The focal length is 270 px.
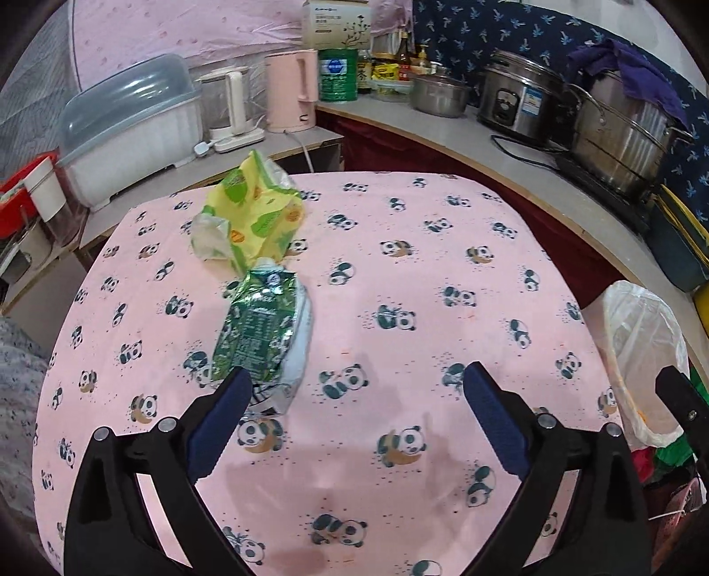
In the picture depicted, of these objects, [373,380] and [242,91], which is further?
[242,91]

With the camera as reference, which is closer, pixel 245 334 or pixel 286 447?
pixel 286 447

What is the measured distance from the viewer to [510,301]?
25.4 centimetres

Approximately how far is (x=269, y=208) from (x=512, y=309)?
0.913 feet

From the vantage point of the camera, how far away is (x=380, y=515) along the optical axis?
13.3cm

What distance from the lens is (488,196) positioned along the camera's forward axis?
1.267 feet

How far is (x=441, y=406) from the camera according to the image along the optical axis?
0.612ft

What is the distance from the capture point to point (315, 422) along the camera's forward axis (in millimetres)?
178

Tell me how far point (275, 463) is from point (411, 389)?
0.379 feet

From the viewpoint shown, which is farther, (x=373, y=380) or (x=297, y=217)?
(x=297, y=217)

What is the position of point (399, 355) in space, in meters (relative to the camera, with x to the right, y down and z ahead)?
(0.036, 0.055, 0.217)

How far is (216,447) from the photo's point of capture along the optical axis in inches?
2.79

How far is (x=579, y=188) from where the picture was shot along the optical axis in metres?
0.43

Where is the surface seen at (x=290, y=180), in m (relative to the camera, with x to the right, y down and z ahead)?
(-0.077, -0.129, 0.303)

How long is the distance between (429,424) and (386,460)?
42mm

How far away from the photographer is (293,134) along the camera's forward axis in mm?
644

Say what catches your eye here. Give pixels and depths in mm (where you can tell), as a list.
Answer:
- pink panda tablecloth (421, 283): 267 mm
- crushed green carton (261, 328): 213 mm
- pink kettle (294, 91): 570 mm
- yellow-green wrapper (252, 212): 269 mm
- lidded plastic box (129, 128)

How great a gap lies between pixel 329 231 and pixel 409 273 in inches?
4.26
